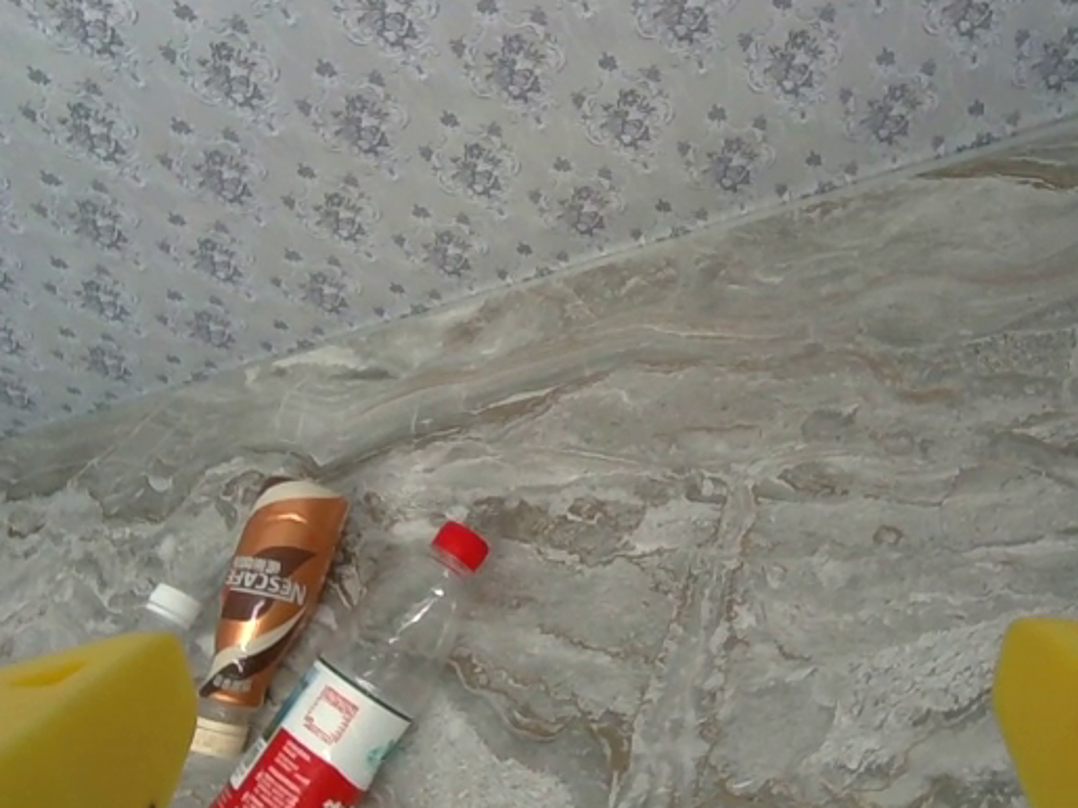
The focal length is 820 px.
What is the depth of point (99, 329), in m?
0.706
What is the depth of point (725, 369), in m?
0.533
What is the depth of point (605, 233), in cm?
64.7
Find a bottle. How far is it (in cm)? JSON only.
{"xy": [285, 802], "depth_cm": 39.7}
